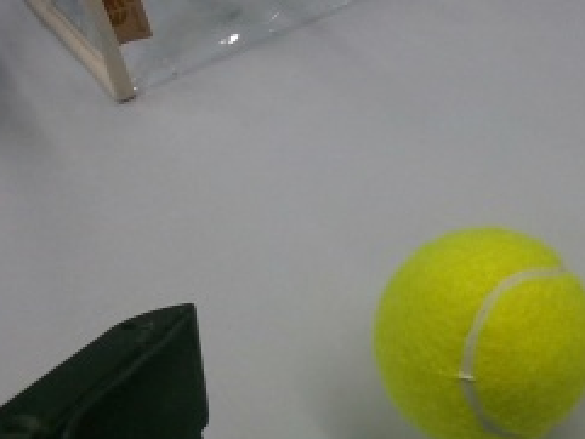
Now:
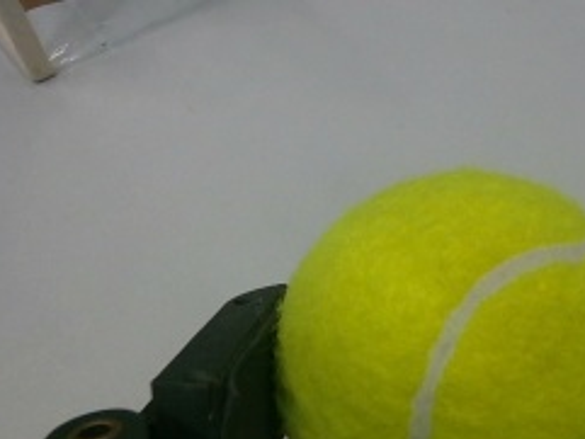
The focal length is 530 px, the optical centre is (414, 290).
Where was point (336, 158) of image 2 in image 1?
[368, 165]
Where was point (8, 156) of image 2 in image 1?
[97, 159]
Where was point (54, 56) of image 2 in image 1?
[134, 82]
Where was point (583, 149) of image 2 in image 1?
[577, 161]
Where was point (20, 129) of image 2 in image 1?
[107, 139]
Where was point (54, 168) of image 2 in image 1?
[135, 169]
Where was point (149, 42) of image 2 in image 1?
[213, 72]
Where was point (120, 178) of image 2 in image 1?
[188, 177]
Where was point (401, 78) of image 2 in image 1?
[424, 103]
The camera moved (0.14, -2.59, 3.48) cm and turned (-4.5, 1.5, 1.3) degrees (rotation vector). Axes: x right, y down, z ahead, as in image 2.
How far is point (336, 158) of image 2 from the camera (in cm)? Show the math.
Match in image 1: (368, 165)
Lens distortion: small
With the camera's turn undone = (368, 165) rotated by (4.5, -1.5, -1.3) degrees = (349, 121)
Disparity in y = 121 - 158 = -37 px
Pixels from centre = 121 - 290 = -169 px
Depth = (focal length * move down - pixels from centre * move ahead) / disparity = (530 * (-2.59) - (-169) * 3.48) / (-37) = (-1372.7 - (-588.12)) / (-37) = -784.58 / (-37) = 21.2 cm
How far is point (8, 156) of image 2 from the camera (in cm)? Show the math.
Match in image 1: (97, 159)
Lens distortion: small
With the camera's turn undone = (97, 159) rotated by (4.5, -1.5, -1.3) degrees = (67, 119)
Disparity in x = 67 - 8 = 59 px
Pixels from centre = 67 - 414 = -347 px
Depth = (focal length * move right - pixels from centre * move ahead) / disparity = (530 * 0.14 - (-347) * 3.48) / 59 = (74.2 - (-1207.56)) / 59 = 1281.76 / 59 = 21.7 cm
